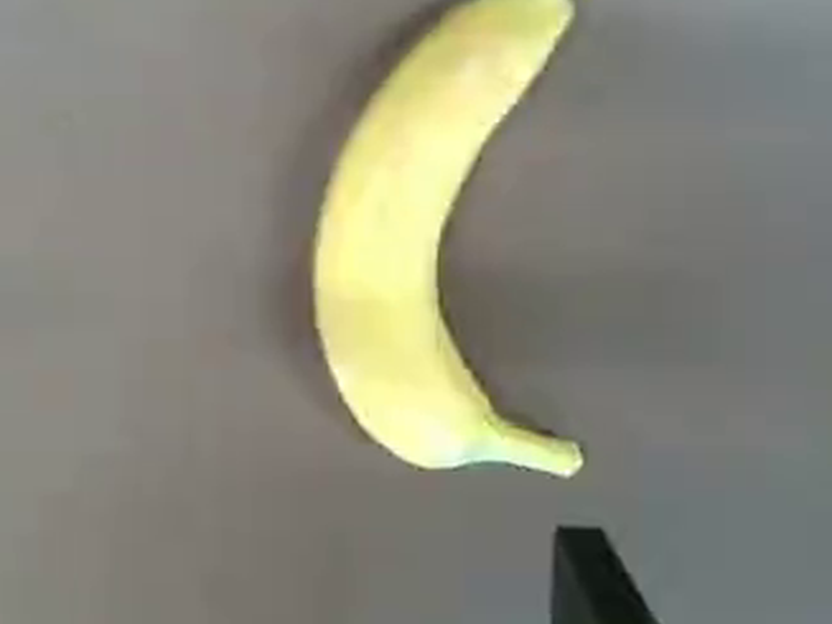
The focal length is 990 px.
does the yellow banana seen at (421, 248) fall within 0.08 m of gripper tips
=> No.
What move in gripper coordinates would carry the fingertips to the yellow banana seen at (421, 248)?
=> Right 0.037 m; up 0.021 m; forward 0.167 m.
